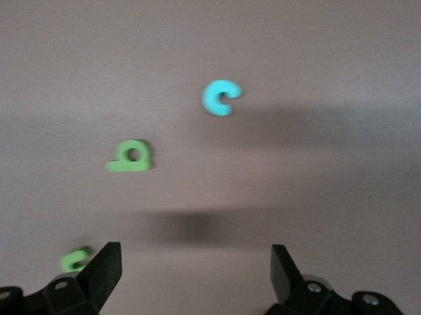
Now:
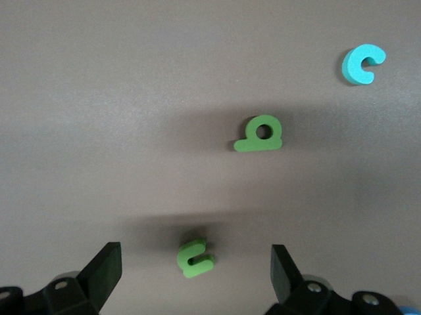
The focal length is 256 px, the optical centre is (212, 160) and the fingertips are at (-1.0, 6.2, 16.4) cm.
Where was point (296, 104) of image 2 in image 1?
[162, 132]
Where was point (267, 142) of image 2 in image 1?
[136, 164]
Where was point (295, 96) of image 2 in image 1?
[161, 124]
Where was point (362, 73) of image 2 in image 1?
[220, 106]
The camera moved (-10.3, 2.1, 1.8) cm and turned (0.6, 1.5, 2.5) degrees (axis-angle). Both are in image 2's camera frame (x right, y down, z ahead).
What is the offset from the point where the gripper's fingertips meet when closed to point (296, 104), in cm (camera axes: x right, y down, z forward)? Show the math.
In image 1: (162, 132)
Lens distortion: small
With the camera's turn undone = (162, 132) rotated by (-0.6, -1.5, -2.5) degrees = (154, 137)
Shift in x = 154 − 296 = -142 px
Pixels from centre = 154 − 212 = -58 px
Depth = (focal length × move right − pixels from centre × move ahead) ÷ shift = (256 × (-10.3) − (-58) × 1.8) ÷ (-142) = (-2636.8 − (-104.4)) ÷ (-142) = -2532.4 ÷ (-142) = 17.8 cm
Right of the camera = (x − centre x) × depth ÷ focal length = (296 − 212) × 17.8 ÷ 256 = 5.8 cm
Down from the camera = (y − centre y) × depth ÷ focal length = (104 − 160) × 17.8 ÷ 256 = -3.9 cm
From the fingertips = (right, down, depth) − fingertips = (5.8, -3.9, 17.8) − (-1.0, 6.2, 16.4) = (6.8, -10.1, 1.4) cm
Between the fingers? no
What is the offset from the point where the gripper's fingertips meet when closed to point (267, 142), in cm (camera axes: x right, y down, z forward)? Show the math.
In image 1: (136, 164)
Lens distortion: small
With the camera's turn undone = (136, 164) rotated by (-0.6, -1.5, -2.5) degrees = (129, 170)
Shift in x = 129 − 267 = -138 px
Pixels from centre = 129 − 212 = -83 px
Depth = (focal length × move right − pixels from centre × move ahead) ÷ shift = (256 × (-10.3) − (-83) × 1.8) ÷ (-138) = (-2636.8 − (-149.4)) ÷ (-138) = -2487.4 ÷ (-138) = 18.0 cm
Right of the camera = (x − centre x) × depth ÷ focal length = (267 − 212) × 18.0 ÷ 256 = 3.9 cm
Down from the camera = (y − centre y) × depth ÷ focal length = (142 − 160) × 18.0 ÷ 256 = -1.3 cm
From the fingertips = (right, down, depth) − fingertips = (3.9, -1.3, 18.0) − (-1.0, 6.2, 16.4) = (4.9, -7.5, 1.6) cm
Between the fingers? no
